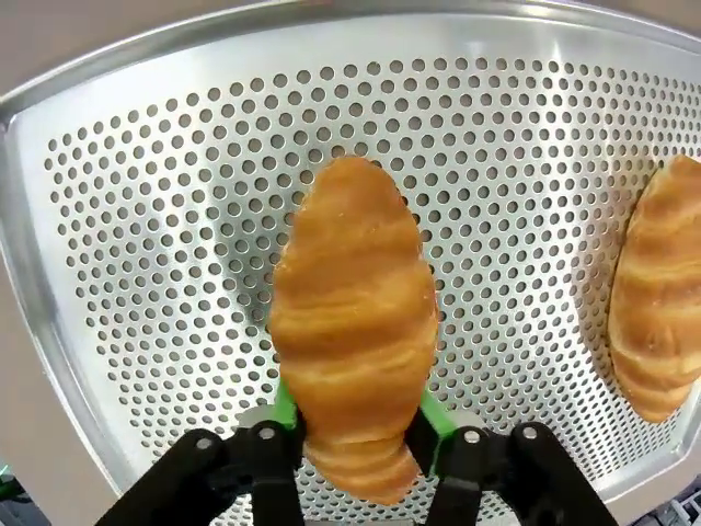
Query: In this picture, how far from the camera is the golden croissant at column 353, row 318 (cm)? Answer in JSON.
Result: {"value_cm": 10.7}
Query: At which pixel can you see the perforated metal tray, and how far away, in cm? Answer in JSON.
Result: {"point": [165, 219], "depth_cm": 13.7}
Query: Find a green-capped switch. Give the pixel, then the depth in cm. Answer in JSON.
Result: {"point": null, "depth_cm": null}
